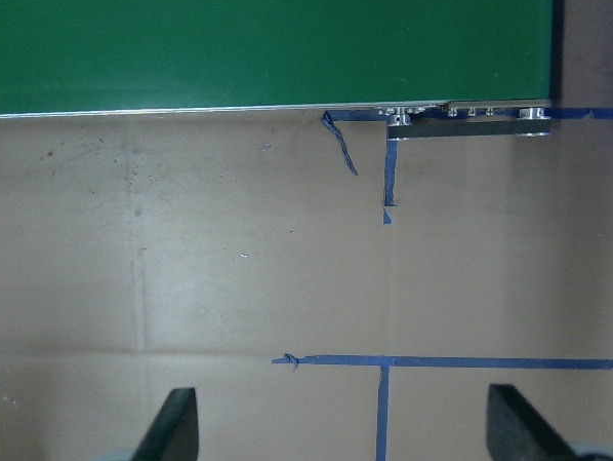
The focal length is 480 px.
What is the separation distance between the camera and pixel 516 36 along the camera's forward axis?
1.178 feet

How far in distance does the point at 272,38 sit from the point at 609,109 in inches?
12.15

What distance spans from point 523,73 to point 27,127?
44.2cm

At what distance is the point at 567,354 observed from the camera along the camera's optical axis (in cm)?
46.7

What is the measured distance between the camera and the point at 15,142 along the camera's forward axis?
45.4 cm

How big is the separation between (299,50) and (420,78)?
0.10m

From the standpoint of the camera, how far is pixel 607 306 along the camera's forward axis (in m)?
0.46

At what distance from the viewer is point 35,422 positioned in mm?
500

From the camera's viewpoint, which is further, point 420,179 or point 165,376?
point 165,376

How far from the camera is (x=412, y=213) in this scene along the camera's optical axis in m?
0.45

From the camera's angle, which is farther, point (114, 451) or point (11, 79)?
point (114, 451)

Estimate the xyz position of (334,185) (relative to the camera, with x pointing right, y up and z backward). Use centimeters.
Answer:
(2.7, 4.3, -45.0)

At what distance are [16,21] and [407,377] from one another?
46.9 centimetres

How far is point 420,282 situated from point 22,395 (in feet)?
1.40

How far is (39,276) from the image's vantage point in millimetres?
474

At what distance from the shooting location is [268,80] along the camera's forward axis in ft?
1.21

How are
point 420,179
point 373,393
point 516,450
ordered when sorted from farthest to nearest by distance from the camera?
point 373,393
point 420,179
point 516,450

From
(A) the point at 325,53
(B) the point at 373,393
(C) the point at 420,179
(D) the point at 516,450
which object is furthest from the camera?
(B) the point at 373,393

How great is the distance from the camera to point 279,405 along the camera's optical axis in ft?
1.60

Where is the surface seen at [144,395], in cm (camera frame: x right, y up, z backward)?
(-16.8, -17.0, -49.0)

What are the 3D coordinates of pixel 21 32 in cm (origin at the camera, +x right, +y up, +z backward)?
(-22.9, 15.9, -37.6)

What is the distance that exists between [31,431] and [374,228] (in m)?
0.42
